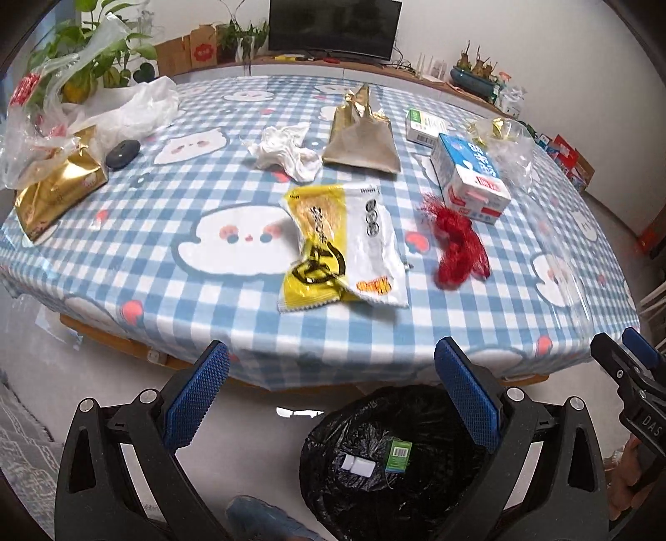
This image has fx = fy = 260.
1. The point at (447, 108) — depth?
46.8 centimetres
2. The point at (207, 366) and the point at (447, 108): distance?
65.8 centimetres
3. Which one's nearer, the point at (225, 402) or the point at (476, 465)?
The point at (476, 465)
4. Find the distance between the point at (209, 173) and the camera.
23.4 centimetres
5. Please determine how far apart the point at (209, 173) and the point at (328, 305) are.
19.0 centimetres
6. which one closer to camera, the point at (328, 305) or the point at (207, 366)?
The point at (207, 366)
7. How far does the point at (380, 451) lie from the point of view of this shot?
47.7 centimetres
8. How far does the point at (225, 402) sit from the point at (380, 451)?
37.6 centimetres
